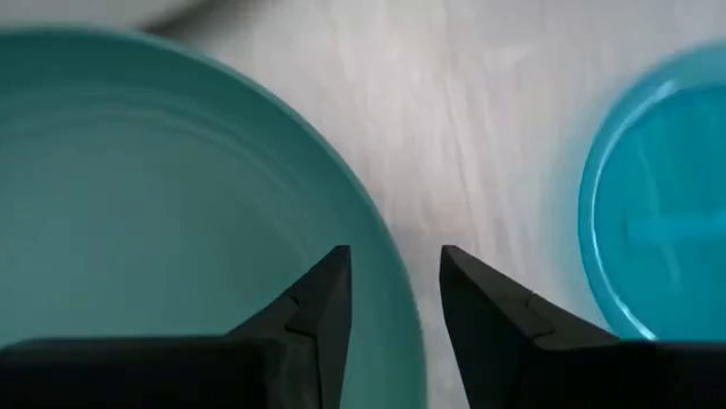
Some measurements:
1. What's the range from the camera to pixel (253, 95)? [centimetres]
15.4cm.
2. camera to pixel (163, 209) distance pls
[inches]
The camera is 6.2in from pixel (163, 209).
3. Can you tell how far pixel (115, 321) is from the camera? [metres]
Depth: 0.154m.
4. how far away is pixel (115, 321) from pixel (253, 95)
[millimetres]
That's roughly 111mm.
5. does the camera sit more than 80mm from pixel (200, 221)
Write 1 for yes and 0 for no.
1
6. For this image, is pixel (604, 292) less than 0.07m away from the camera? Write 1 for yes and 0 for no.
0
